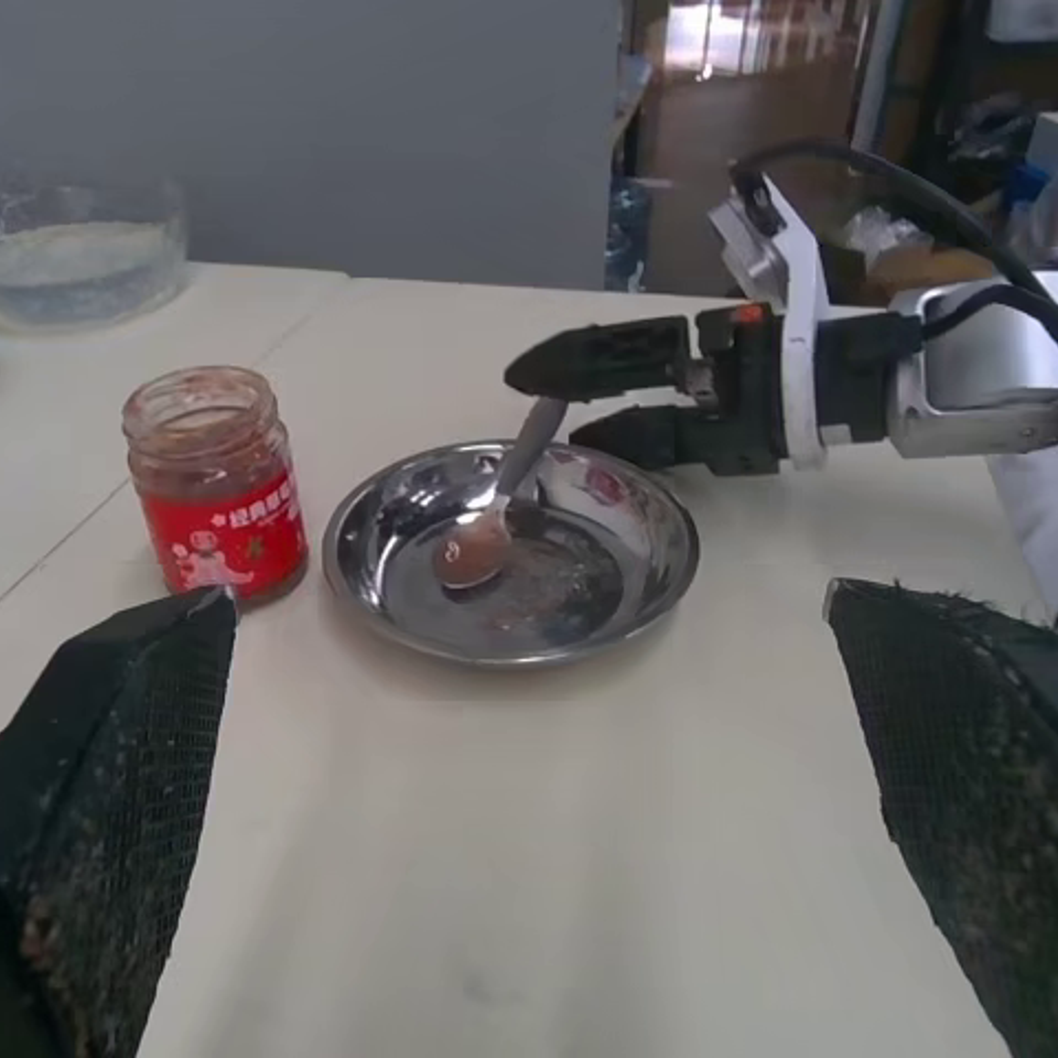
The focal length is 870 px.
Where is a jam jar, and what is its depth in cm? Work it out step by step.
Pixel: (210, 457)
Opposite edges: (193, 370), (234, 595)
Apparent size = √((234 − 193)² + (595 − 370)²) = 229 px
Physical size ≈ 8.5 cm
Distance from the camera = focal length × physical size ÷ apparent size = 870 × 8.5 ÷ 229 = 32.3 cm
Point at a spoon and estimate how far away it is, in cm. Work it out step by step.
Pixel: (470, 556)
Opposite edges: (449, 587), (564, 419)
Apparent size = √((564 − 449)² + (587 − 419)²) = 204 px
Physical size ≈ 8.6 cm
Distance from the camera = focal length × physical size ÷ apparent size = 870 × 8.6 ÷ 204 = 36.7 cm
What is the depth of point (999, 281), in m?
0.274
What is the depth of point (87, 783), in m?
0.063
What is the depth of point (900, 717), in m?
0.087
